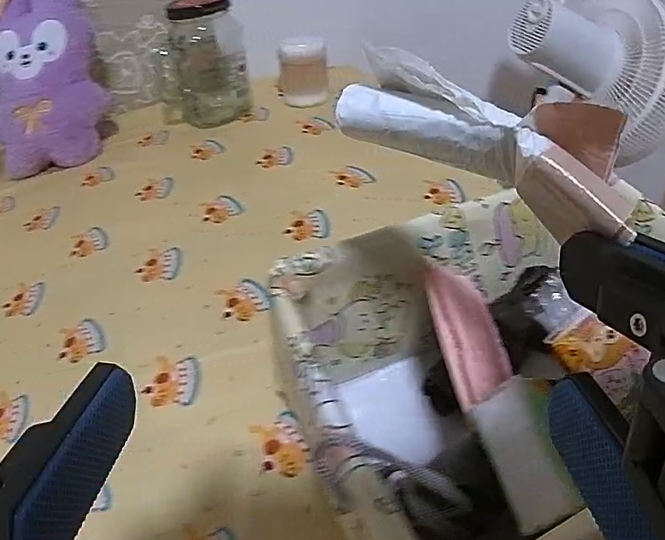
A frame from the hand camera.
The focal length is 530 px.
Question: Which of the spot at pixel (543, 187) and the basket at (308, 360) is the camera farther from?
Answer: The basket at (308, 360)

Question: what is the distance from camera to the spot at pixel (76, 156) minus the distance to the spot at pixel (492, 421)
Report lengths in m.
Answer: 0.346 m

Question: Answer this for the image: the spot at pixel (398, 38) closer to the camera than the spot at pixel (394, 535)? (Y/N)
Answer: N

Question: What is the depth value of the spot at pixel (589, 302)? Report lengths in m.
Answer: 0.122 m

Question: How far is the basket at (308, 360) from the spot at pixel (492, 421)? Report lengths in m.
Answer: 0.069 m

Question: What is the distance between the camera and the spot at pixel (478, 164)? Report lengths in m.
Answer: 0.137 m

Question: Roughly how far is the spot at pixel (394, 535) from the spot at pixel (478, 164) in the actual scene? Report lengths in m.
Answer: 0.106 m

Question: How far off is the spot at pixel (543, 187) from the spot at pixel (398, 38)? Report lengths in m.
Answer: 0.671 m

